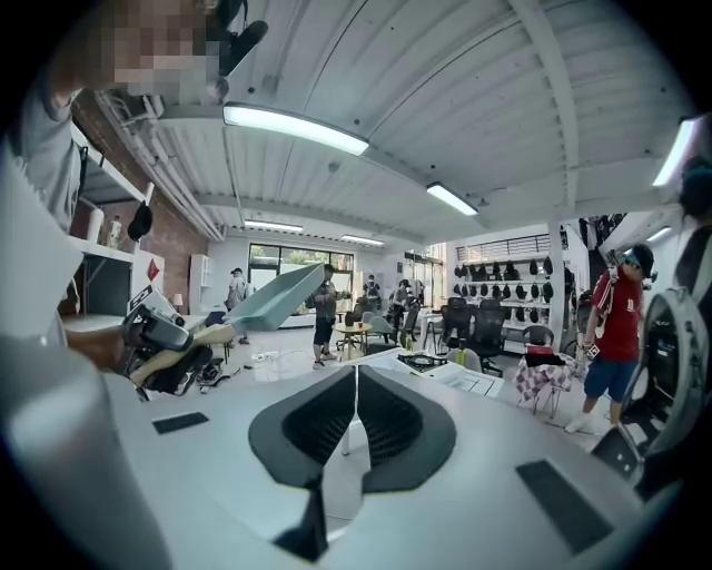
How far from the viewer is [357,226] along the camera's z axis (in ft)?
12.576

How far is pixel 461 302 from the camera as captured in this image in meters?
2.420

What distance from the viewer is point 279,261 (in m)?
4.860

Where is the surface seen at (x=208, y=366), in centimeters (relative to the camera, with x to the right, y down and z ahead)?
(-201.6, 111.1, 174.3)

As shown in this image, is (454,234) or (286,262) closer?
(454,234)

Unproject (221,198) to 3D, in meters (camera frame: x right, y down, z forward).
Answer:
(-2.478, -1.626, 2.437)

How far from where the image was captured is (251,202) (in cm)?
271.1

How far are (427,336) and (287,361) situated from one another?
114.45 inches

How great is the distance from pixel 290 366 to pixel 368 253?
12.951 feet

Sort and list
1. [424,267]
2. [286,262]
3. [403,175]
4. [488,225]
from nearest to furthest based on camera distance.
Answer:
[403,175] < [488,225] < [286,262] < [424,267]

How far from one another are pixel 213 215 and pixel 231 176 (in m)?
1.774

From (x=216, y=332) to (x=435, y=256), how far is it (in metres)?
6.718

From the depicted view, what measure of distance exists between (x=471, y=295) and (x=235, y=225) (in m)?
6.031

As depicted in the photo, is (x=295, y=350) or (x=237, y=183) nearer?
(x=237, y=183)

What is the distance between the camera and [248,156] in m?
1.624

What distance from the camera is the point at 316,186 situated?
248.3 centimetres

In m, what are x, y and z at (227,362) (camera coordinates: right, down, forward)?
(-2.114, 1.264, 2.252)

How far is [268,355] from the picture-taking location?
282.4 cm

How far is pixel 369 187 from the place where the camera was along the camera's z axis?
8.295 feet

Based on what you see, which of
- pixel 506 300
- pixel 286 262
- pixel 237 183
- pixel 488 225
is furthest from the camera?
pixel 286 262

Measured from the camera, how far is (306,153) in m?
1.728

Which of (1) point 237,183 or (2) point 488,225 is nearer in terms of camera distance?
(1) point 237,183

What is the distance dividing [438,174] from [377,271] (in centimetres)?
365.0
